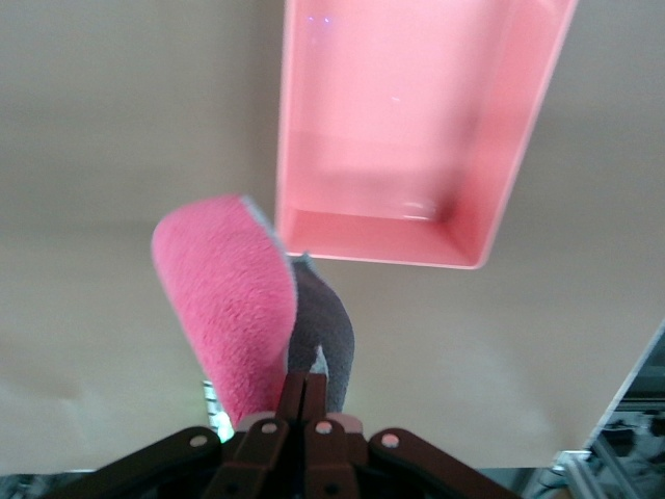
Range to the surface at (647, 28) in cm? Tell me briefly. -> I'd estimate 44 centimeters.
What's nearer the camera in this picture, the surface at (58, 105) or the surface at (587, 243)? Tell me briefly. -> It's the surface at (58, 105).
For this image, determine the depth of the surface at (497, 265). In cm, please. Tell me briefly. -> Close to 60 centimeters.
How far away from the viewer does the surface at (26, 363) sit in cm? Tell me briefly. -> That's 65 centimeters.
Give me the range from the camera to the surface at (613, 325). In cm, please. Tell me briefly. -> About 67 centimeters from the camera.
